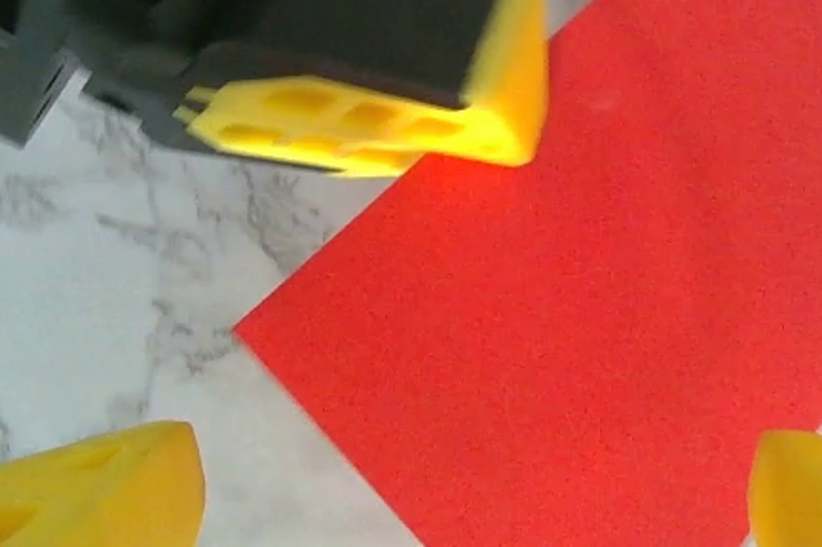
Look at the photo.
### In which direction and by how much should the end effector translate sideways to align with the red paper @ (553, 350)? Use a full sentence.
The lateral offset of the red paper from the gripper fingertips is 1.5 centimetres right.

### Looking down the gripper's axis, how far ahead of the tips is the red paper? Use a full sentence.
Counting only the direction the gripper points, the red paper is ahead of the jaw tips by 5.6 centimetres.

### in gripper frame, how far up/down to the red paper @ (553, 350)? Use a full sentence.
The up/down move of the end effector in its own frame that lines it up with the red paper @ (553, 350) is 2.5 centimetres down.

